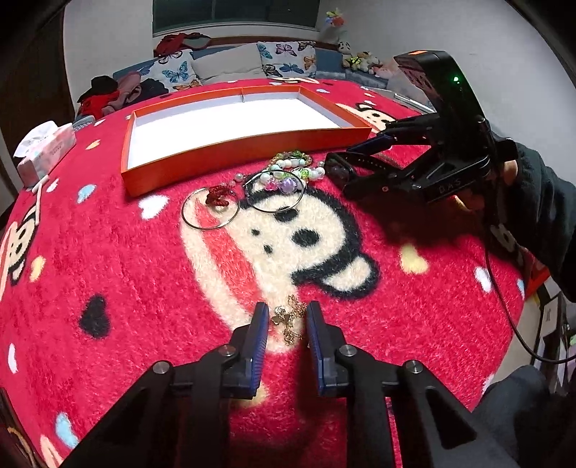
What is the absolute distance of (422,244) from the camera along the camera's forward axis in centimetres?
17.7

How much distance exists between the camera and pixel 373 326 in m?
0.131

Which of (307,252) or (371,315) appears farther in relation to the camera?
(307,252)

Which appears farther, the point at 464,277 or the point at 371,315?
the point at 464,277

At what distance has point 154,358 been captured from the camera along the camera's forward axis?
0.102 meters

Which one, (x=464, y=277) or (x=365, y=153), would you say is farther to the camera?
(x=365, y=153)

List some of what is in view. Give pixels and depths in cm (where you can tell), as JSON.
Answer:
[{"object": "red knot", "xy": [215, 196], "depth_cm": 16.7}, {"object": "cable", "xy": [504, 306]}]

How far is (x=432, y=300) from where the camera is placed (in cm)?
14.6

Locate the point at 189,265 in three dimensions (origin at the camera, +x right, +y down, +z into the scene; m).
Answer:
(-0.068, 0.010, 0.140)

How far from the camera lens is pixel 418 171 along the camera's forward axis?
0.144m

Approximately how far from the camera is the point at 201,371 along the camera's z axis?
62 mm

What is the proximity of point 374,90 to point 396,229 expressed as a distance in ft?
2.224

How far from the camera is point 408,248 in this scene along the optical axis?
172 mm

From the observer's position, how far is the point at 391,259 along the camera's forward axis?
16.3 centimetres

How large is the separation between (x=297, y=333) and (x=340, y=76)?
2586mm

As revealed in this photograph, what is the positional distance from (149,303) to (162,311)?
12 mm

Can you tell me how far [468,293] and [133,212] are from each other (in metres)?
0.313

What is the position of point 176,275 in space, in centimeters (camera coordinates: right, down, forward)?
(-7.5, 1.7, 13.4)
